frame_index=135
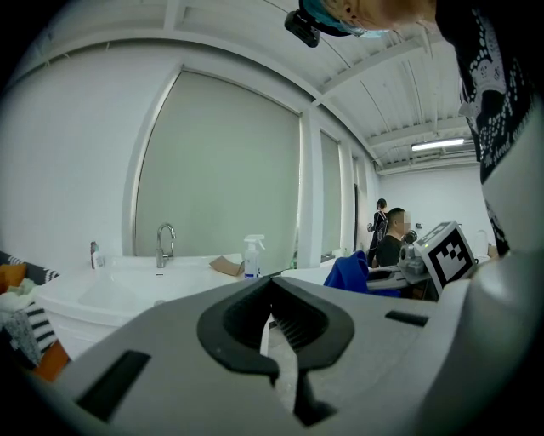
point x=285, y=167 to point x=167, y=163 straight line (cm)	121
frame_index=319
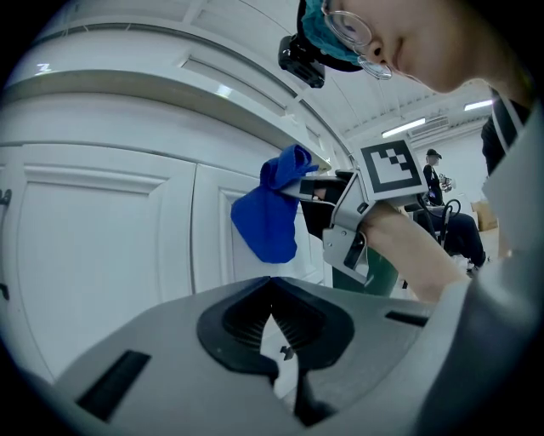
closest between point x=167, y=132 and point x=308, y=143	point x=167, y=132
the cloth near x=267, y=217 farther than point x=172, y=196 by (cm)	5
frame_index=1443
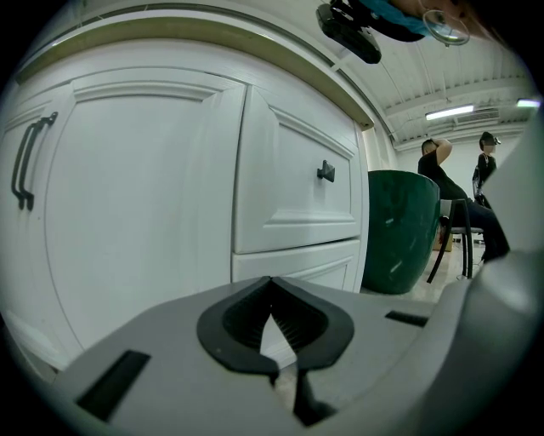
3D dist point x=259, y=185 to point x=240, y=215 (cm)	4
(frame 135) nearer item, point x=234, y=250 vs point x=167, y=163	point x=167, y=163
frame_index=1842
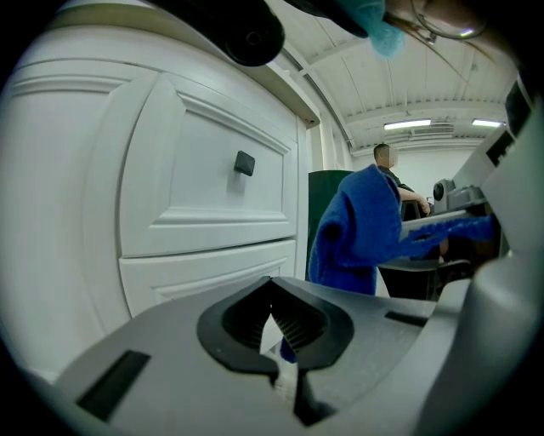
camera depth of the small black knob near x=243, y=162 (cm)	17
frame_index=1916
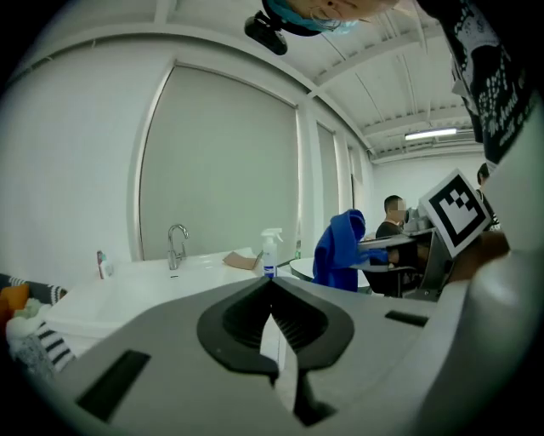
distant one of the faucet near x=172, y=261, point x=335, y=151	point x=335, y=151
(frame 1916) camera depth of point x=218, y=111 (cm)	96
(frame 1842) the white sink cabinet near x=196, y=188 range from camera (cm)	14
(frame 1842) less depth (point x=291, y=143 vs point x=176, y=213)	point x=176, y=213
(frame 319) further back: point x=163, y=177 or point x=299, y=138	point x=299, y=138
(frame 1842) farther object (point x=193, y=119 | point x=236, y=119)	point x=236, y=119
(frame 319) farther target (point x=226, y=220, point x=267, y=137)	point x=267, y=137
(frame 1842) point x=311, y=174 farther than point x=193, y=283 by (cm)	47
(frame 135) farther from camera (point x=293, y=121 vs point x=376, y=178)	point x=376, y=178
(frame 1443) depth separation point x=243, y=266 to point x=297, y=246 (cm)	4
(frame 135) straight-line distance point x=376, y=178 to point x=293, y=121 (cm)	343
